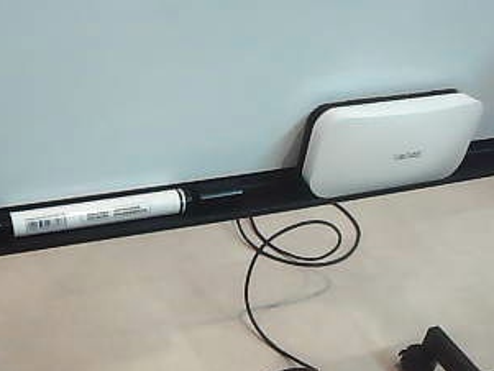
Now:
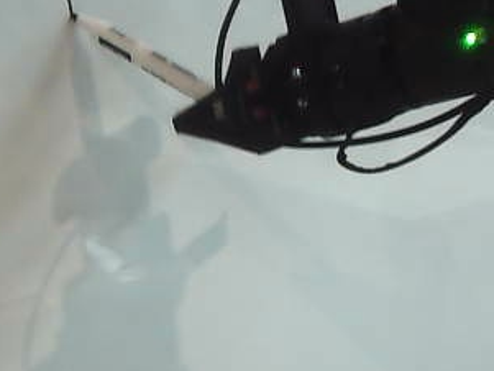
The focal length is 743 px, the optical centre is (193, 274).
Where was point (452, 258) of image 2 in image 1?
out of view
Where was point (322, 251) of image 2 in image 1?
out of view
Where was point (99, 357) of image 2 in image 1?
out of view
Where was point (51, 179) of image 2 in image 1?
out of view
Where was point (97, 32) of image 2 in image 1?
out of view
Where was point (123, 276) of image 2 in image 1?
out of view
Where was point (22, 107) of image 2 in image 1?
out of view
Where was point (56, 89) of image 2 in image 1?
out of view
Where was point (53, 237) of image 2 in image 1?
out of view
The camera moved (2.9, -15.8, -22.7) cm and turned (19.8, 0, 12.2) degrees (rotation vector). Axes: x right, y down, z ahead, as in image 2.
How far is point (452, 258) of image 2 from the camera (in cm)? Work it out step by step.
Same point in image 1: out of view, so can't triangulate
Depth ≈ 78.3 cm
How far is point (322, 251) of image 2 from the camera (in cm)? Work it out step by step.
Same point in image 1: out of view, so can't triangulate
Depth ≈ 69.0 cm
